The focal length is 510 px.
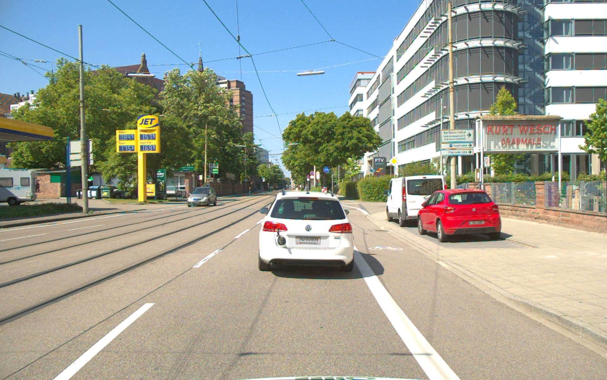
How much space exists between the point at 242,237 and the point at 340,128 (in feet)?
125

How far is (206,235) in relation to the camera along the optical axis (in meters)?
16.2

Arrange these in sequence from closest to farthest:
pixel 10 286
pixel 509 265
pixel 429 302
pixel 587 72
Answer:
pixel 429 302 < pixel 10 286 < pixel 509 265 < pixel 587 72

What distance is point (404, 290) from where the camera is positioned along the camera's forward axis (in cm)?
765

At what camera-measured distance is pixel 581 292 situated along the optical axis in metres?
6.97

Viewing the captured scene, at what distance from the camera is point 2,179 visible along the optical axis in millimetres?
42551

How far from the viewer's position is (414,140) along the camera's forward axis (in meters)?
62.2

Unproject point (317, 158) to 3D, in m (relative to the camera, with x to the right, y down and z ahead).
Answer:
(0.95, -2.76, 51.86)

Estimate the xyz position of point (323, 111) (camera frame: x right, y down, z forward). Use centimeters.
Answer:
(174, -823, 5844)

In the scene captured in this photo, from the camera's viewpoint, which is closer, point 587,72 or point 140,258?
point 140,258

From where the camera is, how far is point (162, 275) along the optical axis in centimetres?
859

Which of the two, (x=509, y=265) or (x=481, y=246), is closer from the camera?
(x=509, y=265)

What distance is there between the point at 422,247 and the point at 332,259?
6.01 metres

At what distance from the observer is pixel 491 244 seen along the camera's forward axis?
12.8 m

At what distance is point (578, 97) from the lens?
50163 millimetres

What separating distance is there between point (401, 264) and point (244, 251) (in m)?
3.85

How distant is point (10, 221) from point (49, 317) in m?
22.8

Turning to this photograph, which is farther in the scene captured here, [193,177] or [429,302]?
[193,177]

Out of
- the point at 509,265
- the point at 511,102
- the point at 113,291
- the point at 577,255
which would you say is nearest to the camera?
the point at 113,291

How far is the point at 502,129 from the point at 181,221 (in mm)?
16779

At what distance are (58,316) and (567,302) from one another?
6243mm

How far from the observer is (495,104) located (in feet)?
142

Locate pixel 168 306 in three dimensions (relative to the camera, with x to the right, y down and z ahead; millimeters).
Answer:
(-1776, 1445, 6484)
